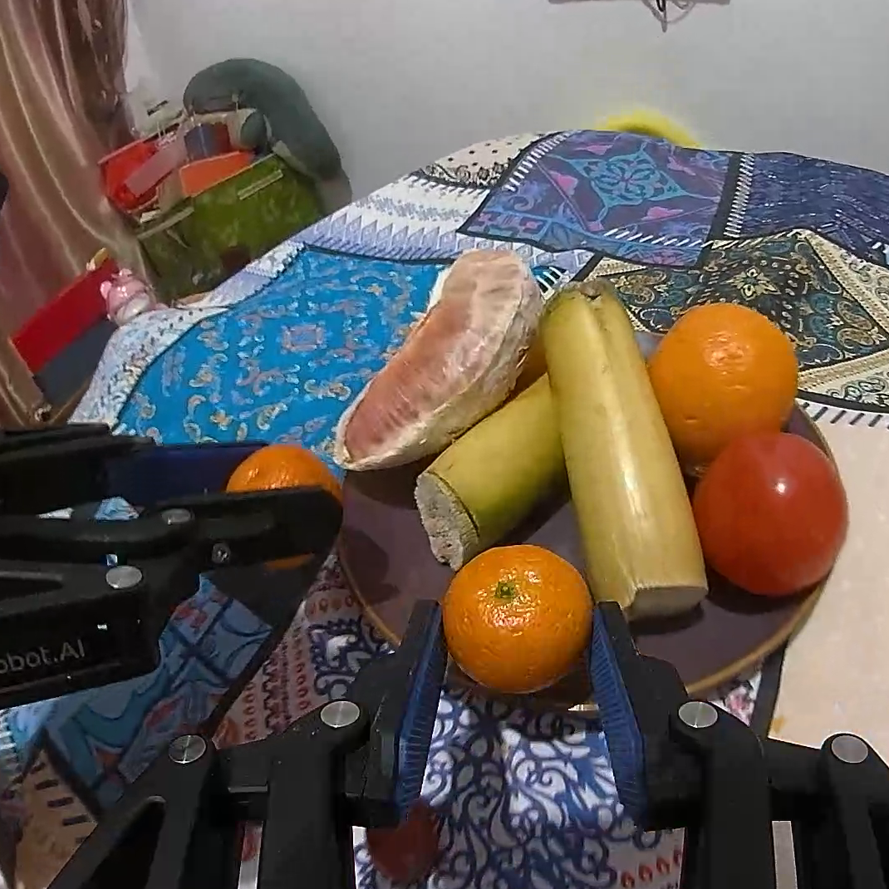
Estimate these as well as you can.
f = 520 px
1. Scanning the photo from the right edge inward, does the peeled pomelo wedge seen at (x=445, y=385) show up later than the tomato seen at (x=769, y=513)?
yes
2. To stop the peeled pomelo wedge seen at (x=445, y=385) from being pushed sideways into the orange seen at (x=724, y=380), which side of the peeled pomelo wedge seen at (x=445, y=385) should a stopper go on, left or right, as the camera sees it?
right
